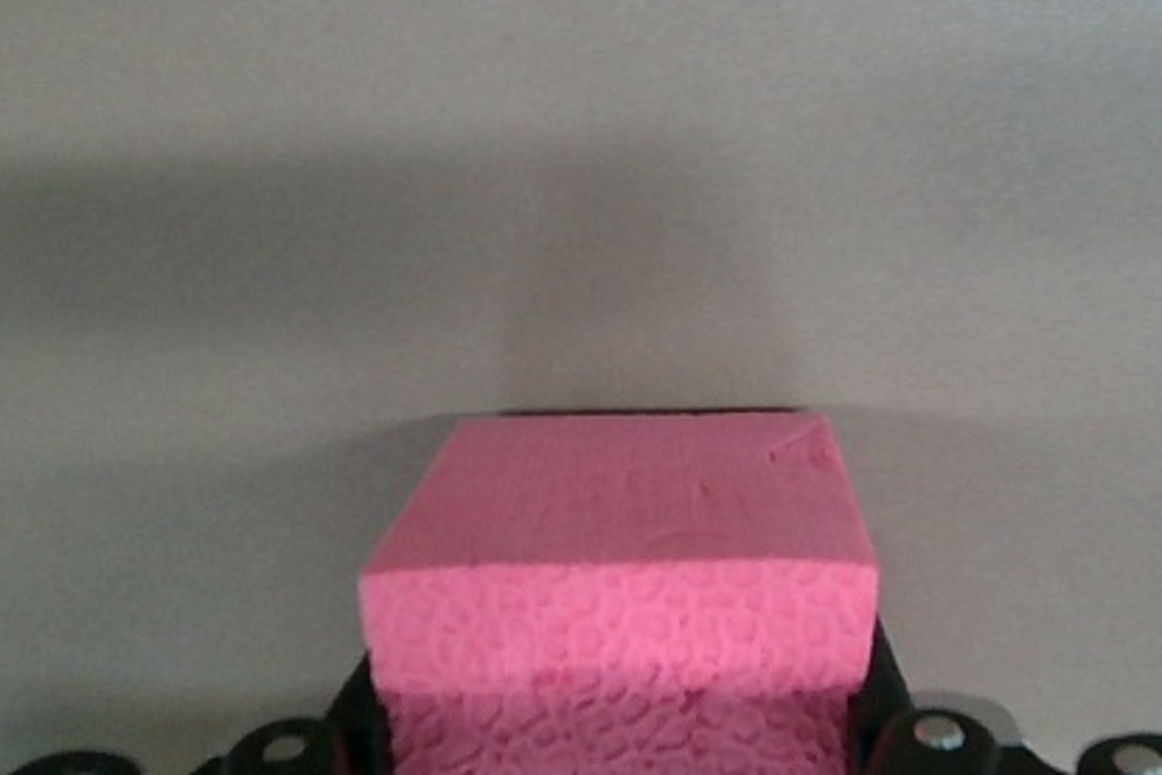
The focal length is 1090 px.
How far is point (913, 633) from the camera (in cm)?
19.1
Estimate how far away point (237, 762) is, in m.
0.111
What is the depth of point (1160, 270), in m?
0.179
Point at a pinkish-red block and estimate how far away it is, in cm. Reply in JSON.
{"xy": [618, 605], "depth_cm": 12.0}
